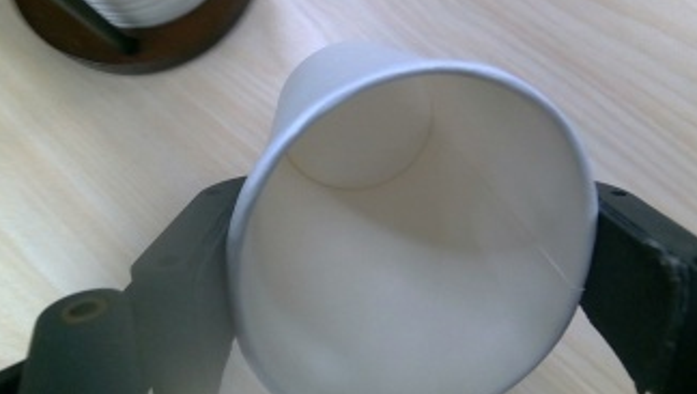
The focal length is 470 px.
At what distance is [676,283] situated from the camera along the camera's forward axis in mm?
65

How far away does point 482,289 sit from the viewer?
10.1 cm

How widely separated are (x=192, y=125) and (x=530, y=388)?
0.557ft

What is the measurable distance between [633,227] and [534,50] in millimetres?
143

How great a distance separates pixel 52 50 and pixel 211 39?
71mm

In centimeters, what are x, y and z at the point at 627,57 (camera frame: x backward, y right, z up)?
(-19.4, 12.1, 6.1)

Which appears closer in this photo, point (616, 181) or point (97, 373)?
point (97, 373)

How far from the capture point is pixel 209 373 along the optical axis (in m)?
0.07

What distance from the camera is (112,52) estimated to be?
0.19 m

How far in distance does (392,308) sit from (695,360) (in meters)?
0.06

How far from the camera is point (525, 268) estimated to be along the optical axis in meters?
0.10

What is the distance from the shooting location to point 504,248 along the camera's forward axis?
3.98 inches

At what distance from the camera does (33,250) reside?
19.3 cm

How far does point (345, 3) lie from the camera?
20.1 cm

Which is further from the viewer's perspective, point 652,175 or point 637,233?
point 652,175

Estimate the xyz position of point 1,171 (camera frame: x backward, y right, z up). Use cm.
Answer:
(-19.8, -14.4, 1.1)

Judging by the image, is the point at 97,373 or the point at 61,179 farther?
the point at 61,179
